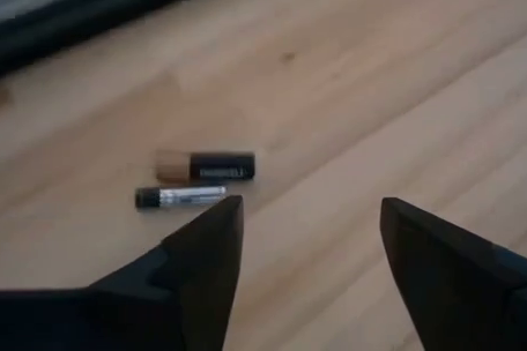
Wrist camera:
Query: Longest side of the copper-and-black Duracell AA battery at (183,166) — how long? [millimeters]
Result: Estimated 48 mm.
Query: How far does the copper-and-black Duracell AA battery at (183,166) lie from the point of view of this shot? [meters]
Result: Depth: 0.186 m.
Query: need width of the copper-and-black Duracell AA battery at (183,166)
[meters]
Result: I'd estimate 0.014 m.
